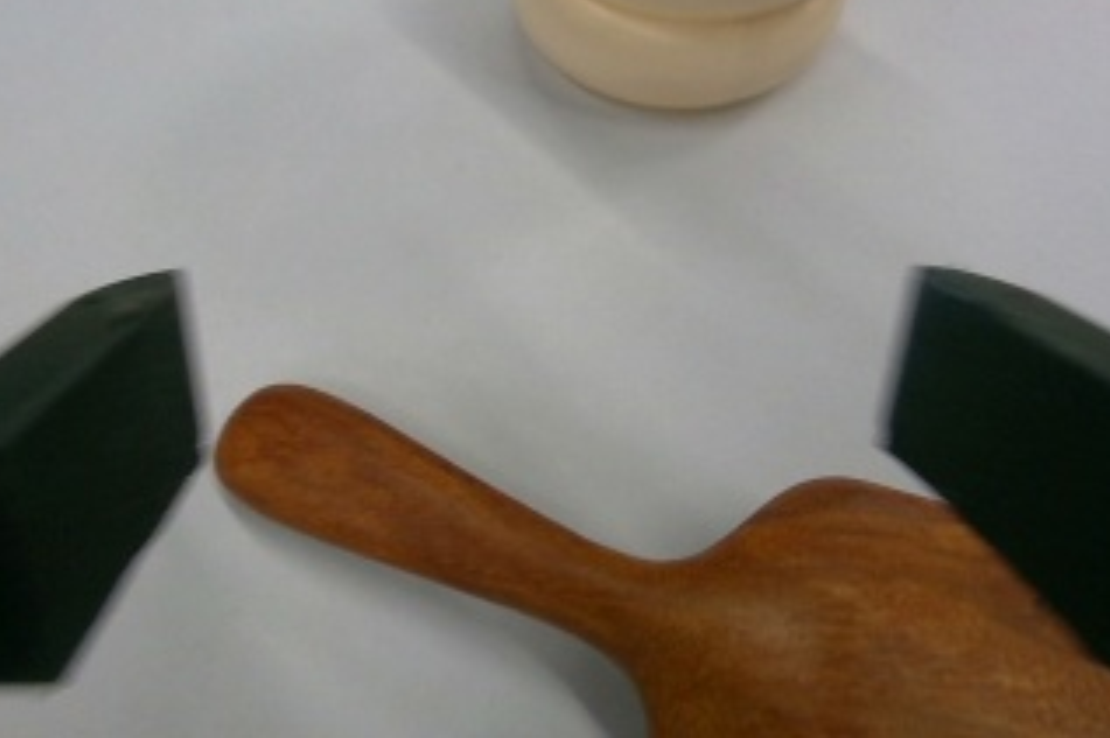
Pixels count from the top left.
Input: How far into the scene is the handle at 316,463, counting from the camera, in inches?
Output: 6.3
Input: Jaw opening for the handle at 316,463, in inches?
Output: 0.9
